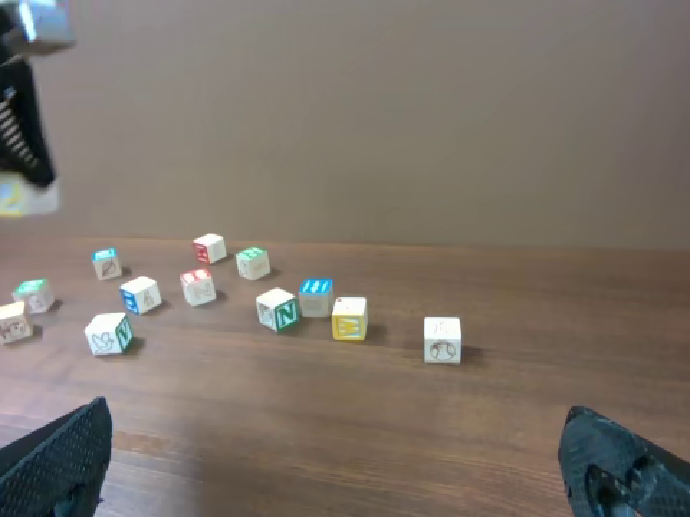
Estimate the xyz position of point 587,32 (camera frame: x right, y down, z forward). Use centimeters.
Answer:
(25.7, -24.0, 49.4)

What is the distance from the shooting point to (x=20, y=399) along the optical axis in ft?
1.31

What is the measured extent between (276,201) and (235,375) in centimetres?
31.6

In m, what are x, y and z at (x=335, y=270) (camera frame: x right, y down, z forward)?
(-0.012, 0.015, 0.584)

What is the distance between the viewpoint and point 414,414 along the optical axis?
1.154ft

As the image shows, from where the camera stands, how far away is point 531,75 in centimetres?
52.4

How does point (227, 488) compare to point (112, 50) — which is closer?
point (227, 488)

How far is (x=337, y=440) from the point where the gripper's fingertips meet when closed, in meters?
0.26

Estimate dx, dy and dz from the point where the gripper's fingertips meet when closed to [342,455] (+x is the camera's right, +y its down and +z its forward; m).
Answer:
(0.000, 0.102, 0.226)

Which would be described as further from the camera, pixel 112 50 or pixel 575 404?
pixel 112 50

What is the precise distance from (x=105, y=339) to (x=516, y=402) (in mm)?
375

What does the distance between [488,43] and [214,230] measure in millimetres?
452

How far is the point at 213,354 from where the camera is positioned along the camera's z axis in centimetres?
44.0

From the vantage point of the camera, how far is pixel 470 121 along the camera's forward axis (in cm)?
55.9

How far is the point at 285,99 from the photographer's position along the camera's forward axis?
1.965 ft

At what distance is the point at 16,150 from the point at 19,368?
253mm

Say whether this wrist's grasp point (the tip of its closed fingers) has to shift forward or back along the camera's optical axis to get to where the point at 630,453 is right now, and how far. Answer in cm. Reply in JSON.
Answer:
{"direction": "back", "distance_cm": 2.0}

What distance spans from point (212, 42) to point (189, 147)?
0.15 m

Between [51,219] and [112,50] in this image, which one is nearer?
[112,50]

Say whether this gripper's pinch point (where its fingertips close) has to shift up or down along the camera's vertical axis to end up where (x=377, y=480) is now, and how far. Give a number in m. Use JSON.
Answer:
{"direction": "down", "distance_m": 0.109}

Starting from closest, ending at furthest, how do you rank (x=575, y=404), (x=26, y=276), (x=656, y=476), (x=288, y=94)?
(x=656, y=476)
(x=575, y=404)
(x=288, y=94)
(x=26, y=276)

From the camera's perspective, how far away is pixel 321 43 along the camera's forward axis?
56.0cm

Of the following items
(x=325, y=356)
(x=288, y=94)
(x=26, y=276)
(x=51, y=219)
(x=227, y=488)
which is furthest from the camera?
(x=51, y=219)

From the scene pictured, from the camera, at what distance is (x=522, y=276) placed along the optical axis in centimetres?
53.5

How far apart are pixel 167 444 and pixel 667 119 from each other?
1.934ft

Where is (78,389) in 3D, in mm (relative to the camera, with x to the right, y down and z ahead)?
(-236, 116, 405)

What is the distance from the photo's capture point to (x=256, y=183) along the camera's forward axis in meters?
0.66
